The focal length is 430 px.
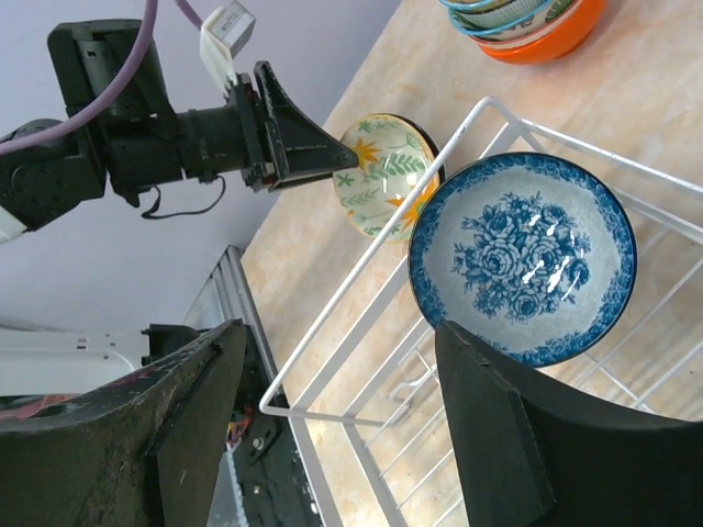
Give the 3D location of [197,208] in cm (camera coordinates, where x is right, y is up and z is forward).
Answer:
(-26.7, 10.2, 74.3)

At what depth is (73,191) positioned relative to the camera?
327mm

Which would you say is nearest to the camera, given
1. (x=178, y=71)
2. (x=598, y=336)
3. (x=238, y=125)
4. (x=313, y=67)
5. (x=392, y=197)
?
(x=598, y=336)

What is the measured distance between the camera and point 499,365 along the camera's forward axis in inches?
3.98

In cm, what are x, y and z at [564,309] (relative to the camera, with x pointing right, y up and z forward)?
(12.6, -2.5, 25.4)

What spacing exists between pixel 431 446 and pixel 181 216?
579 mm

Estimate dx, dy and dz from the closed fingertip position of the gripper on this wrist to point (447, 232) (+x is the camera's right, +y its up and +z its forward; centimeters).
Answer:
(6.5, 4.2, 12.4)

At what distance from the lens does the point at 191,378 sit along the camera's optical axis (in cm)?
9.8

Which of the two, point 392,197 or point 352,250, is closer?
point 392,197

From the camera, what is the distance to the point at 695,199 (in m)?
0.265

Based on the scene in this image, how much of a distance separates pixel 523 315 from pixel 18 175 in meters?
0.365

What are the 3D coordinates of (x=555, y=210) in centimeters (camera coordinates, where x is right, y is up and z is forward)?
(12.3, 3.4, 25.7)

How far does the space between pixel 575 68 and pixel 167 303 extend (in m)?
0.755

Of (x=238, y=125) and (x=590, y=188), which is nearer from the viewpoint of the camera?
(x=590, y=188)

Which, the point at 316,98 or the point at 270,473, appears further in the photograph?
the point at 316,98

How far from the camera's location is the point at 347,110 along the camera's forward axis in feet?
2.067

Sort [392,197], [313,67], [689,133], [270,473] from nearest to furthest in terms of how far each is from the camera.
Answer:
[689,133] < [392,197] < [270,473] < [313,67]

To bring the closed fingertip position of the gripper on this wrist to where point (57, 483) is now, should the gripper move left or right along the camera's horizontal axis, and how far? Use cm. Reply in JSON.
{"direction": "left", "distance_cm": 3.4}

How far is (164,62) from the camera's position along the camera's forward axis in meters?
0.600

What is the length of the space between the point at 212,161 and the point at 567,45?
305mm

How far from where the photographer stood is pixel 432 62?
0.513m

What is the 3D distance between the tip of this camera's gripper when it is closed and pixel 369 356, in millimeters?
299

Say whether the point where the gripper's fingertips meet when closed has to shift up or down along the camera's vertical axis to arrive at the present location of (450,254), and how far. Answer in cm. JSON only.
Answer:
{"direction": "up", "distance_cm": 2.9}

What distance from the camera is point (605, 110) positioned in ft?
1.076

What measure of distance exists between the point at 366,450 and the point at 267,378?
0.837 feet

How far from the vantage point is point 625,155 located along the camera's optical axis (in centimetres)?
30.5

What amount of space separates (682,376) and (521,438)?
0.754 ft
